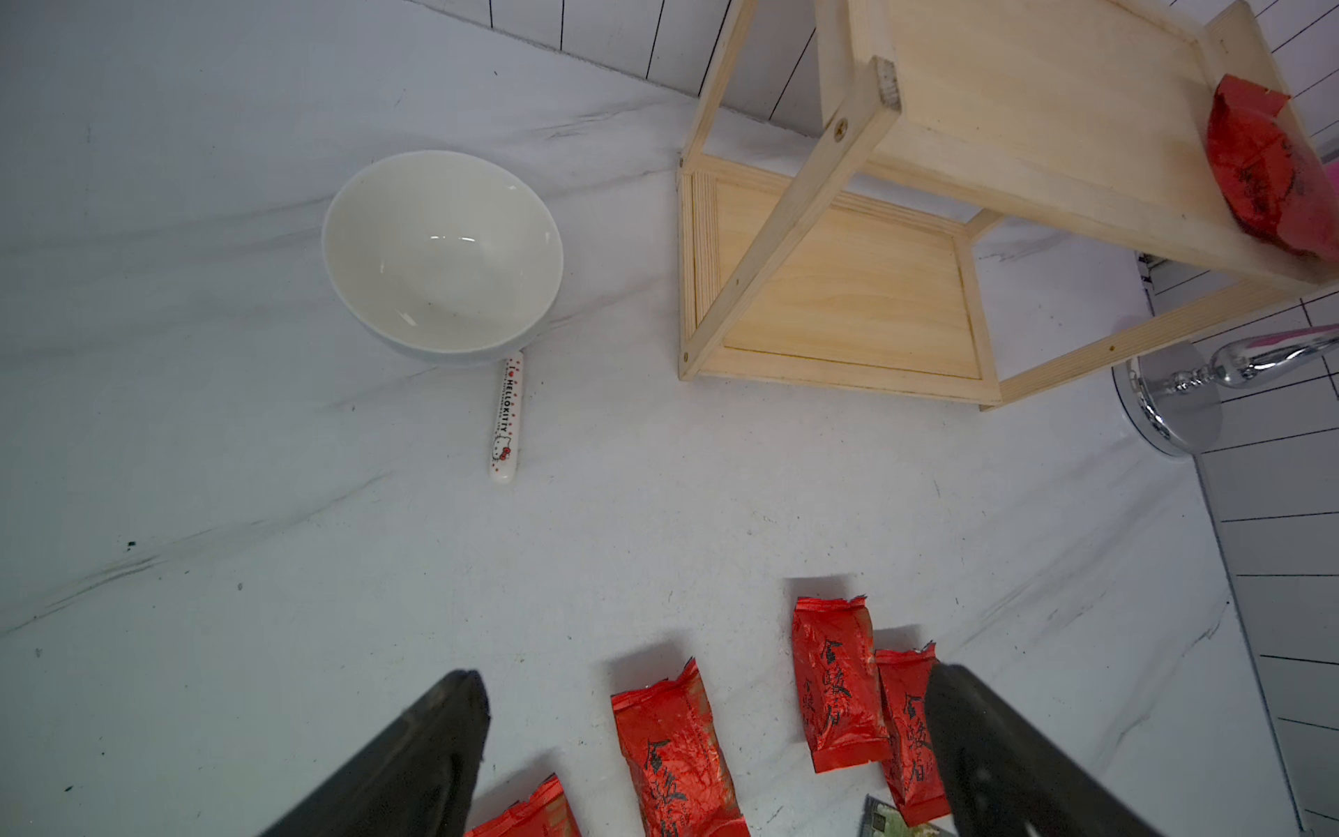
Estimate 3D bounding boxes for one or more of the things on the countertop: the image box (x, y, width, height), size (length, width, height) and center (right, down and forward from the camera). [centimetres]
- white bowl: [322, 151, 241, 214], [11.8, 10.1, 6.0], [-12.9, -8.7, 29.6] cm

